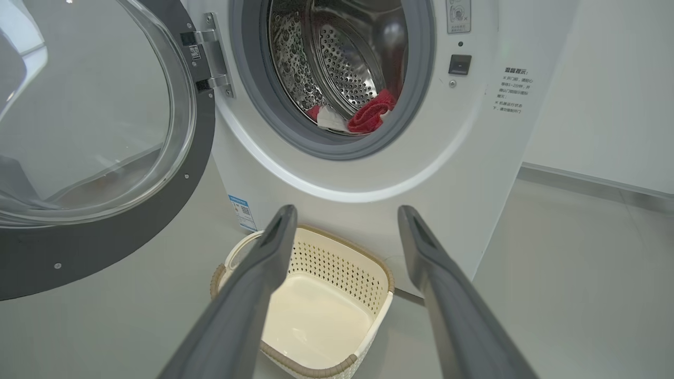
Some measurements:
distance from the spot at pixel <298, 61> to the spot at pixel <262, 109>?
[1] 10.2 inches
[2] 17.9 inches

1

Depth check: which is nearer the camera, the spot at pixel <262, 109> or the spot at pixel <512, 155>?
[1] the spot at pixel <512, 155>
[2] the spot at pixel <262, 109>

1

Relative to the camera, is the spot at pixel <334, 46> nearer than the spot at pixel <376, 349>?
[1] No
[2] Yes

1

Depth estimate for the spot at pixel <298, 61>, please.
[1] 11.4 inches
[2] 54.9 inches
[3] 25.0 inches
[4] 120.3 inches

3

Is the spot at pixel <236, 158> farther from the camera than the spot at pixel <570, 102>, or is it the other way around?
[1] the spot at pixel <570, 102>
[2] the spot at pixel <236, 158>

1

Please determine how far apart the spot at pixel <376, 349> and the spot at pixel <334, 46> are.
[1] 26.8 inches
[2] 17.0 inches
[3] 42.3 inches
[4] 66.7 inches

1

